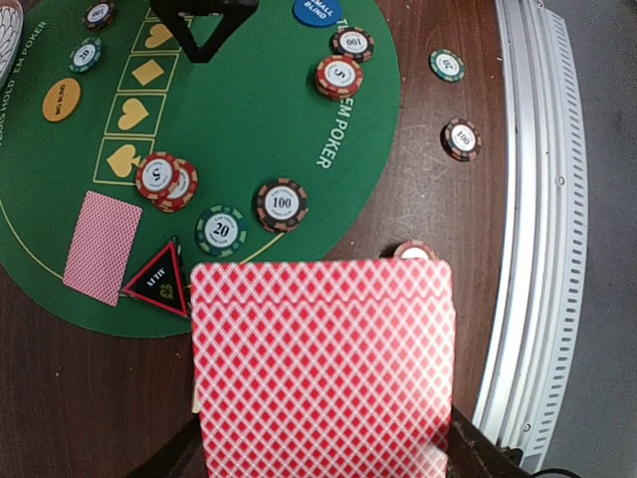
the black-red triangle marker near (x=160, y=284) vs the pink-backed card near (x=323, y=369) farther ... the black-red triangle marker
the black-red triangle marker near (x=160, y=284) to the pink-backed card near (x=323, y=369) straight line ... 8 inches
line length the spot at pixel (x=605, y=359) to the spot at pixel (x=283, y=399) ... 18 inches
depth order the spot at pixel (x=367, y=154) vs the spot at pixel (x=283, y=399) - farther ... the spot at pixel (x=367, y=154)
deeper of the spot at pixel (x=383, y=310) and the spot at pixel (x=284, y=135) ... the spot at pixel (x=284, y=135)
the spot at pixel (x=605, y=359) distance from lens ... 12 inches
